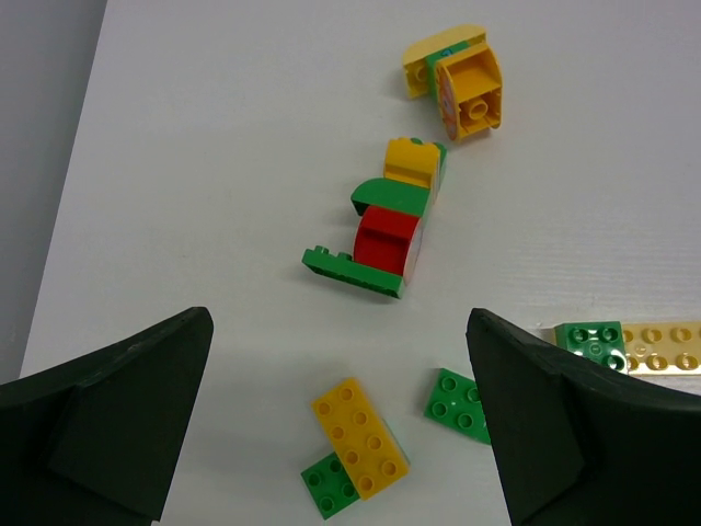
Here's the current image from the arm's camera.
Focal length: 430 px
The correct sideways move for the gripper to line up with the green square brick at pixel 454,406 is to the right.
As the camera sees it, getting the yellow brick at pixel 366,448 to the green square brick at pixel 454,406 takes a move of 53 mm to the right, 23 mm up and 6 mm forward.
